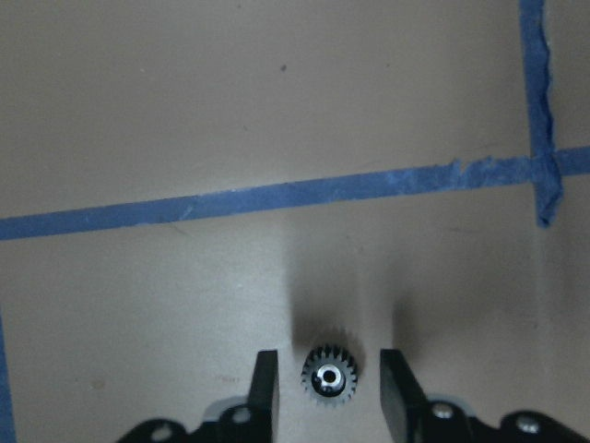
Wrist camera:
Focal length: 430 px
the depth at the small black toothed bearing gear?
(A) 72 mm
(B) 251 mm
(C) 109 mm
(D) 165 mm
D
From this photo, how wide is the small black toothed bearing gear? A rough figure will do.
21 mm.
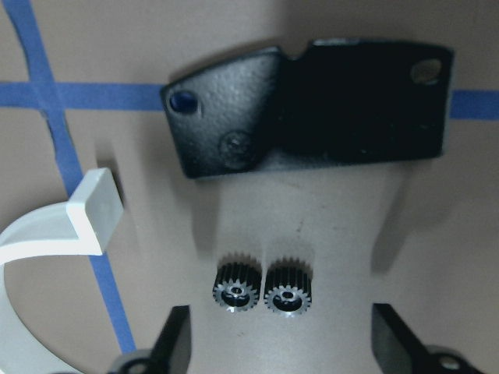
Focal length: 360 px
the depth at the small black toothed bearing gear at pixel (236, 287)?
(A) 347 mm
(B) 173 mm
B
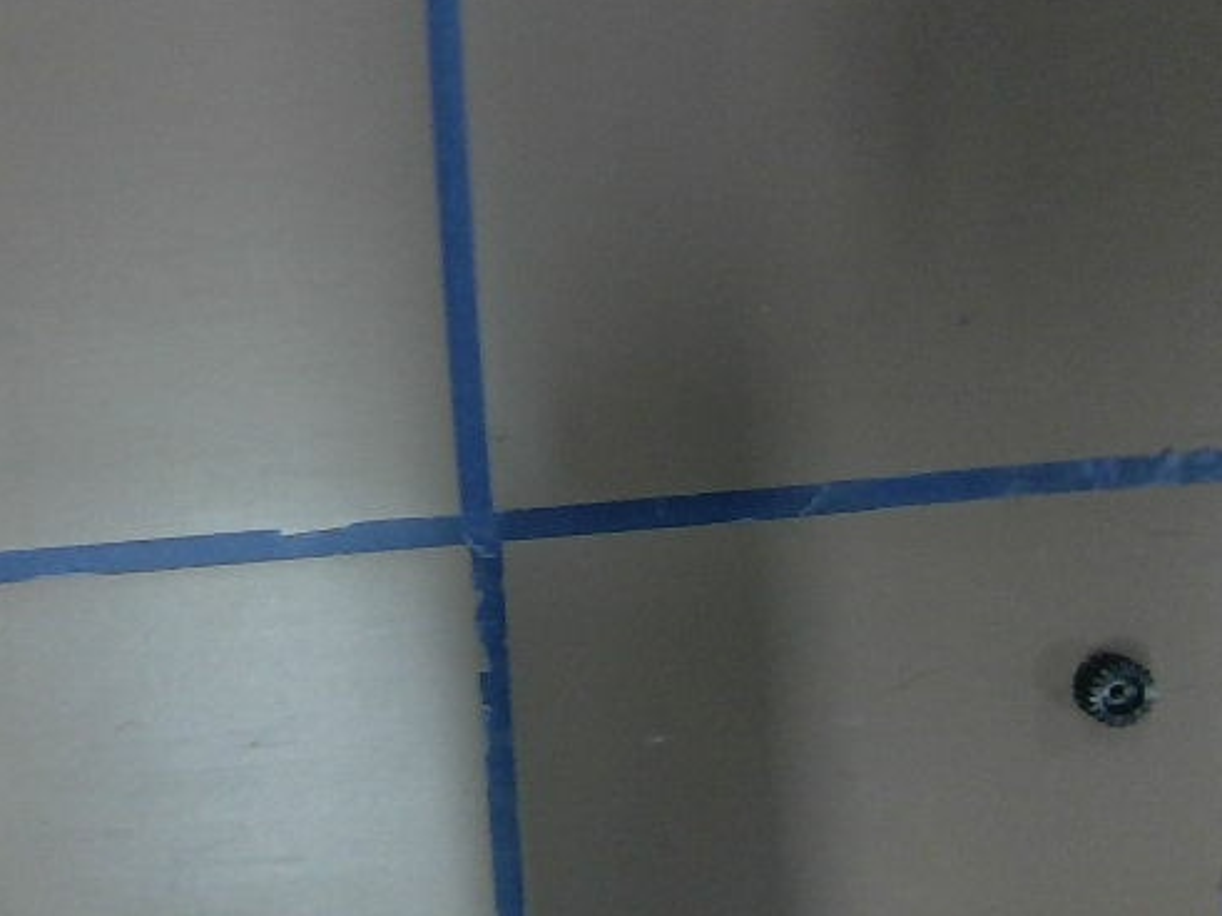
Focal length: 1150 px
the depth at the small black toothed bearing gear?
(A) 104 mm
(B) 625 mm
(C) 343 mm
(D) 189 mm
C
